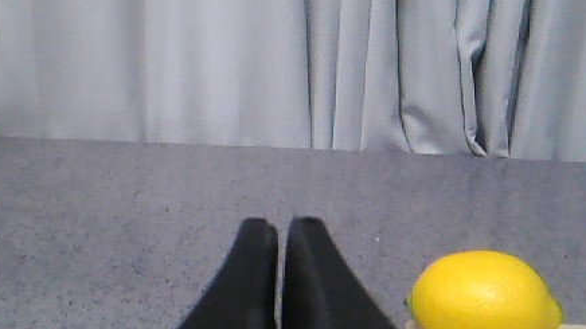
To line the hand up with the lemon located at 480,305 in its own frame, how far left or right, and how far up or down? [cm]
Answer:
Move 12.1 cm to the right and 19.4 cm down.
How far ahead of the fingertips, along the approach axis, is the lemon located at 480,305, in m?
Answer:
Still 0.225 m.
